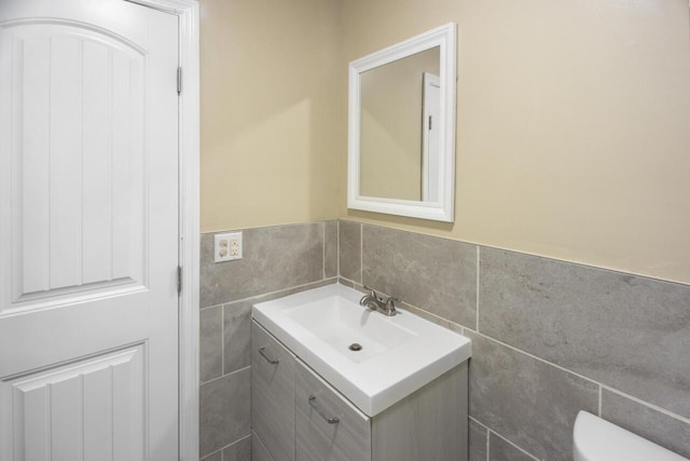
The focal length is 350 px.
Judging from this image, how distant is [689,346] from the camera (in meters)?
0.80

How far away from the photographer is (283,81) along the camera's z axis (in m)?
1.58

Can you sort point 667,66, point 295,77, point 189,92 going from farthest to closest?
point 295,77 → point 189,92 → point 667,66

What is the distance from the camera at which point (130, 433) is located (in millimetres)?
1280

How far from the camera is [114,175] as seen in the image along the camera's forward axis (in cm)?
119

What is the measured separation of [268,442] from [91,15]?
1647 millimetres

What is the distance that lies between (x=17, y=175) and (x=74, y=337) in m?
0.53

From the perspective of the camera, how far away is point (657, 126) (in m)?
0.83

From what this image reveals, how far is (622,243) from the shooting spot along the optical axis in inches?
35.2

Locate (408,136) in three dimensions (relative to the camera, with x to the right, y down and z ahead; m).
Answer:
(0.26, -0.38, 1.44)

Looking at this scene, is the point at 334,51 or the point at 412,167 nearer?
the point at 412,167

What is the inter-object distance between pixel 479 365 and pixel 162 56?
5.10 feet

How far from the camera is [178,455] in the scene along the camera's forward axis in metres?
1.39

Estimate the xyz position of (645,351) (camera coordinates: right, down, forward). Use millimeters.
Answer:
(732, 295, 857)

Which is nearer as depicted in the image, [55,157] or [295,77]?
[55,157]

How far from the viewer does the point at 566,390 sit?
1.00 m

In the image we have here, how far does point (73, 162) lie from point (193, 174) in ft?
1.19

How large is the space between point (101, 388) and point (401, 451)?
1.03 m

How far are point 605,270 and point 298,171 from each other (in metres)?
1.23

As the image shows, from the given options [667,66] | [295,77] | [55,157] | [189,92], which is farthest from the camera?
[295,77]

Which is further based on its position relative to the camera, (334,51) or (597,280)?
(334,51)

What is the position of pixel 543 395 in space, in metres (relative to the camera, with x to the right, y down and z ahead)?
(0.59, 0.49, 1.04)

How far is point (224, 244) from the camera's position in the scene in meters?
1.44
